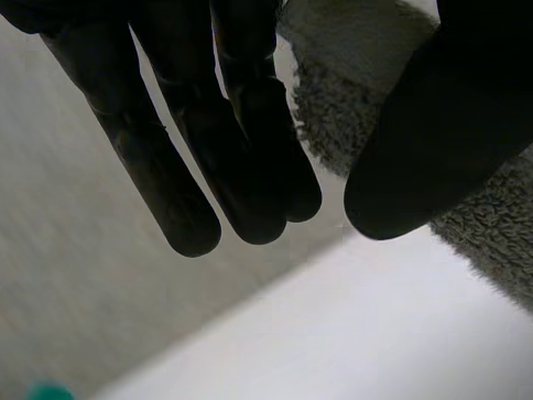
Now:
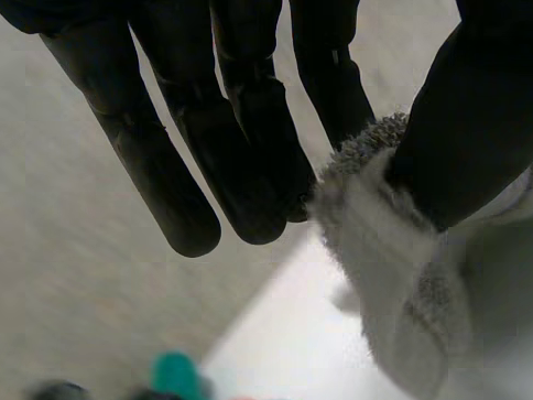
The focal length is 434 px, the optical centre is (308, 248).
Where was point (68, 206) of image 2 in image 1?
[6, 195]
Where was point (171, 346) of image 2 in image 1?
[56, 377]
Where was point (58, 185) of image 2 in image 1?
[5, 170]
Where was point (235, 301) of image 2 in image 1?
[144, 348]
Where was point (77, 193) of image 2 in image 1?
[22, 185]
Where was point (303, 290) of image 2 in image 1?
[221, 360]
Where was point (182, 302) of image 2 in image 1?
[87, 332]
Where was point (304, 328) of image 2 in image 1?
out of view
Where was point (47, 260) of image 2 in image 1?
out of view
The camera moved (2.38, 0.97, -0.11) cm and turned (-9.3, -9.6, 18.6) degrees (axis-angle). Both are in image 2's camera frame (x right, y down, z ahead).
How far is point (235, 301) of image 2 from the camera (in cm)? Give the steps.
In image 1: (144, 348)
Lens distortion: small
Without the rotation = (144, 348) rotated by (9.3, 9.6, -18.6) degrees = (251, 307)
Parallax in x = 251 - 235 = 16 px
Pixels from centre = 251 - 308 = -57 px
Depth = (focal length * move right - pixels from centre * move ahead) / parallax = (434 * 2.38 - (-57) * (-0.11)) / 16 = (1032.92 - 6.27) / 16 = 1026.65 / 16 = 64.2 cm
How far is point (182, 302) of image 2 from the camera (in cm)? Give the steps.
In image 1: (87, 332)
Lens distortion: small
Without the rotation = (87, 332) rotated by (9.3, 9.6, -18.6) degrees = (199, 308)
Parallax in x = 199 - 182 = 17 px
Pixels from centre = 199 - 308 = -109 px
Depth = (focal length * move right - pixels from centre * move ahead) / parallax = (434 * 2.38 - (-109) * (-0.11)) / 17 = (1032.92 - 11.99) / 17 = 1020.93 / 17 = 60.1 cm
